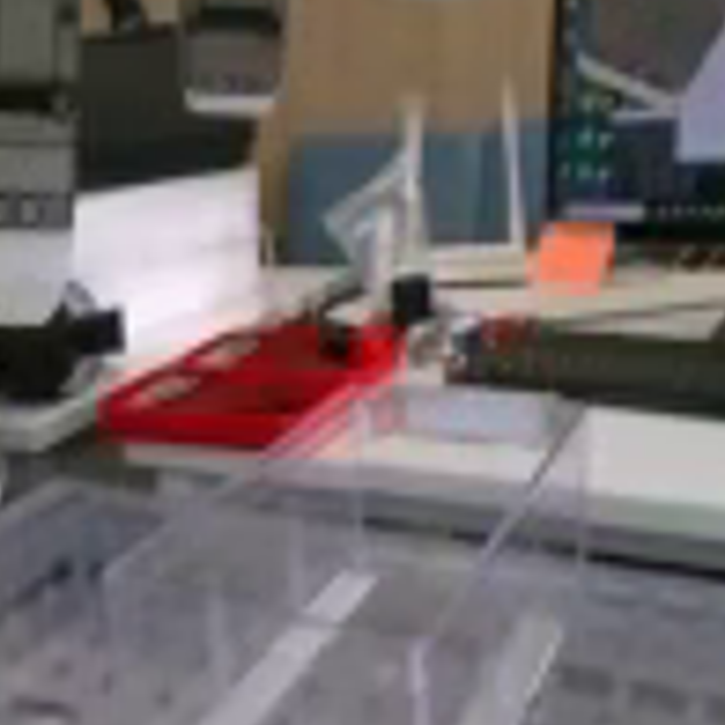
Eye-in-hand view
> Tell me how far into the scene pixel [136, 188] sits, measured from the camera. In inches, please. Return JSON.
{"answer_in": 52.4}
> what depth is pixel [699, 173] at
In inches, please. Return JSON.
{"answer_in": 41.5}
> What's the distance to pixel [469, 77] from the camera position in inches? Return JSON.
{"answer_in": 114.4}
